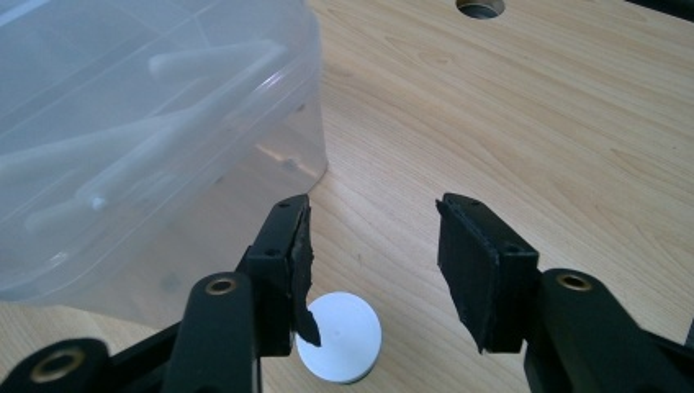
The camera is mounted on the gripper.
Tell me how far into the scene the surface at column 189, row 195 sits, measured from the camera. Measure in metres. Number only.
0.157

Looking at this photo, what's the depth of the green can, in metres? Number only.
Not in frame

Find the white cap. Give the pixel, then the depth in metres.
column 339, row 336, 0.165m

